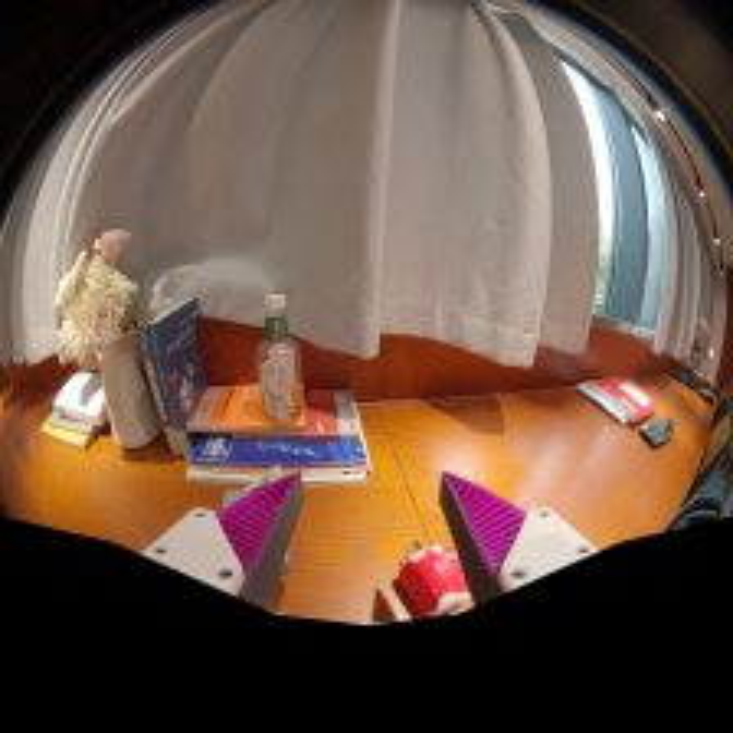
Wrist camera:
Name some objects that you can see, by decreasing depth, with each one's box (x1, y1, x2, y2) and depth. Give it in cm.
1. orange book: [187, 383, 304, 435]; 47.2 cm
2. blue book: [190, 435, 370, 468]; 40.1 cm
3. glass bottle: [255, 295, 301, 422]; 39.4 cm
4. blue book: [141, 298, 206, 455]; 36.7 cm
5. red toy: [399, 546, 471, 615]; 19.5 cm

